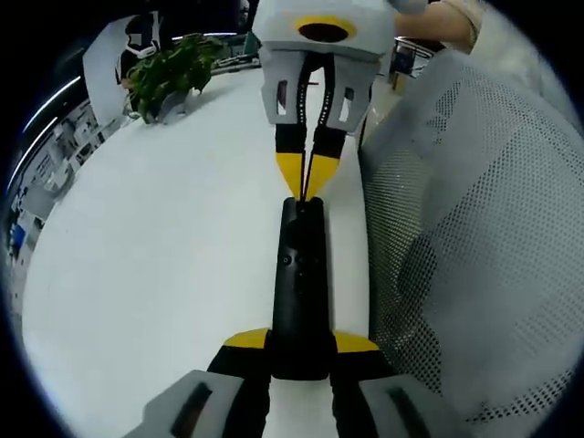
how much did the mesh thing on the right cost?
can't tell from the photo
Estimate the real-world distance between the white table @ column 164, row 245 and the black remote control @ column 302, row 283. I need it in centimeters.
14.8 cm
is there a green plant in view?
yes, near the top left
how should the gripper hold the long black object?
gently but firmly, by its sides
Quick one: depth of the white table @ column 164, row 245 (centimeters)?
16.1 cm
